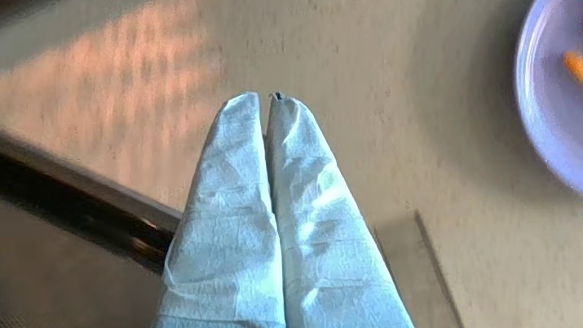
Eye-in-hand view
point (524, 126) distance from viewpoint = 37 centimetres
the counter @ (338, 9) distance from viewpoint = 38 centimetres
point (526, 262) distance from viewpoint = 42 centimetres
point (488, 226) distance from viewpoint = 41 centimetres
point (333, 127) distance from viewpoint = 39 centimetres
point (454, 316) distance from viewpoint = 43 centimetres
